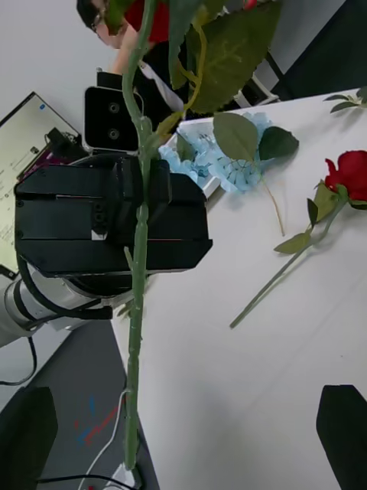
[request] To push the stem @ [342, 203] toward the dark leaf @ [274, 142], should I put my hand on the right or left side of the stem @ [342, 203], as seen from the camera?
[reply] right
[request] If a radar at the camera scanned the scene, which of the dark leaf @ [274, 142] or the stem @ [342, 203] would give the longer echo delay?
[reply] the dark leaf
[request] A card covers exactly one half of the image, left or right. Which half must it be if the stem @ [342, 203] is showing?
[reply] left
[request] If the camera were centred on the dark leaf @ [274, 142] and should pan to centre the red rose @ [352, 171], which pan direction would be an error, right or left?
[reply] left
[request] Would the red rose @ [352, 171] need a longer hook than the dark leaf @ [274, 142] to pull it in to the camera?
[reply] no
